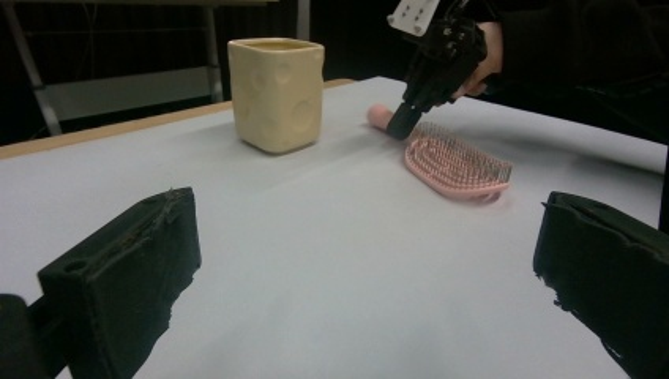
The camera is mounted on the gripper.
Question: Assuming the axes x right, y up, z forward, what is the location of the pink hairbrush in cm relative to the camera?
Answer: (13.4, 1.6, 34.8)

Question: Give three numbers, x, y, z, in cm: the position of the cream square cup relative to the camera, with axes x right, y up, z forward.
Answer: (-5.6, 12.0, 32.6)

